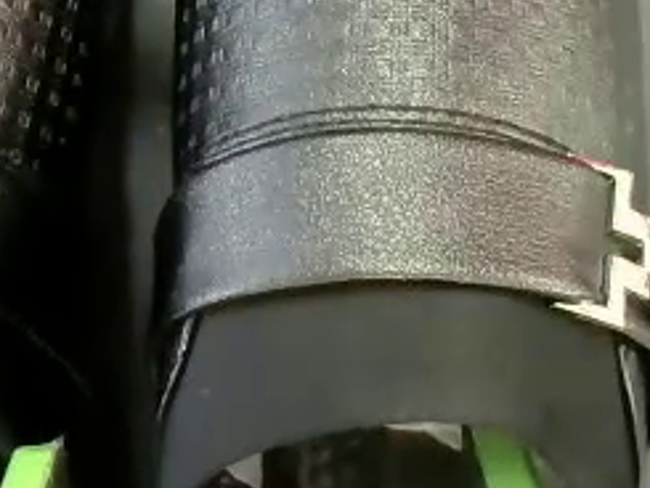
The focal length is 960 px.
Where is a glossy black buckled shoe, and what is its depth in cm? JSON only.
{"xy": [415, 383], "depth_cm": 11.4}
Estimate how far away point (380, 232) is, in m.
0.120
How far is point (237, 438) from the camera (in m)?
0.118
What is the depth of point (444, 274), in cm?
11.7
